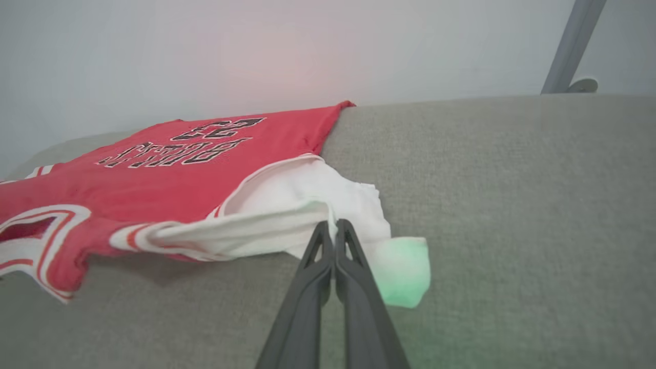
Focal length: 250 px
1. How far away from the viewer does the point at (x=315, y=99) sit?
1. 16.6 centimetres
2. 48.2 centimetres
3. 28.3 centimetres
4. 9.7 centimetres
2
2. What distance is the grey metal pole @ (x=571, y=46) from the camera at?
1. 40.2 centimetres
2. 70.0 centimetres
1
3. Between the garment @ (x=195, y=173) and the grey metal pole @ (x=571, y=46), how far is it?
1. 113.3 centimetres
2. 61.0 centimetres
2
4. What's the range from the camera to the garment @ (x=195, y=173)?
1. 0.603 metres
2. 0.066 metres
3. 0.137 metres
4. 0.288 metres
4
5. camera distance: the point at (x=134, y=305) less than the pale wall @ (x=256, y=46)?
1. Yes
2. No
1
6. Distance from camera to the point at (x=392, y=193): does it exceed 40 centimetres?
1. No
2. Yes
1
